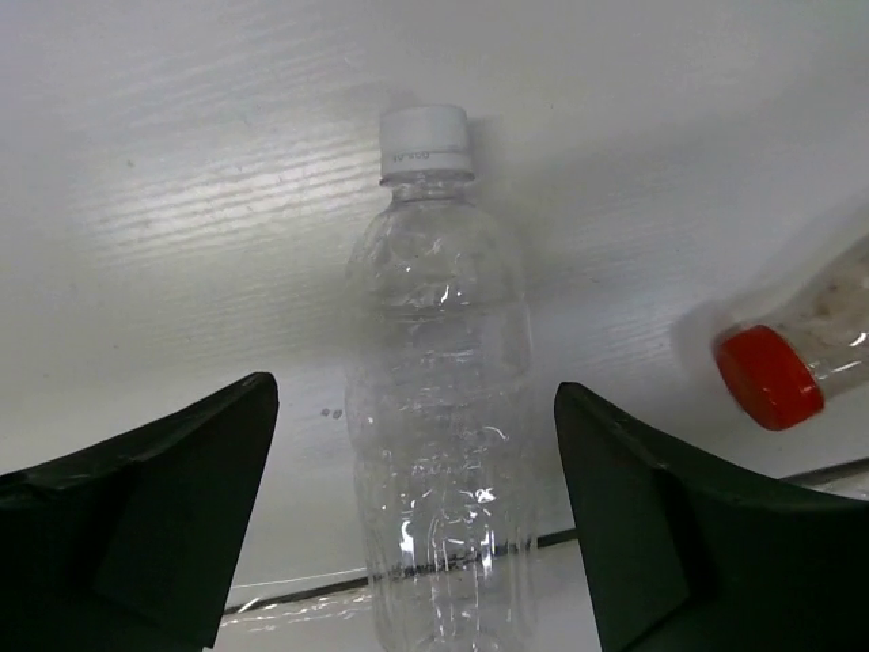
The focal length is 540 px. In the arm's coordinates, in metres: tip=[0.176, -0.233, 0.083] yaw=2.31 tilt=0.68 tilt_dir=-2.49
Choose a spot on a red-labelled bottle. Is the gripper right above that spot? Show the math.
Red-labelled bottle: at (804, 356)
Spot straight below the gripper: (408, 334)
Error right in the image ≈ 0.146 m
Error up in the image ≈ -0.002 m
Image right, in the arm's axes = (cos(yaw), sin(yaw)) = (cos(2.31), sin(2.31)) = (-0.674, 0.739)
Image up, in the arm's axes = (-sin(yaw), cos(yaw)) = (-0.739, -0.674)
Move = error right × image right + error up × image up = 0.146 × (-0.674, 0.739) + (-0.002) × (-0.739, -0.674) = (-0.097, 0.109) m
Target = tip + move = (0.176, -0.233) + (-0.097, 0.109) = (0.079, -0.124) m
Distance to move = √((-0.097)² + 0.109²) = 0.146 m
Lined up (within 0.02 m)? 0.146 ≥ 0.02, so no
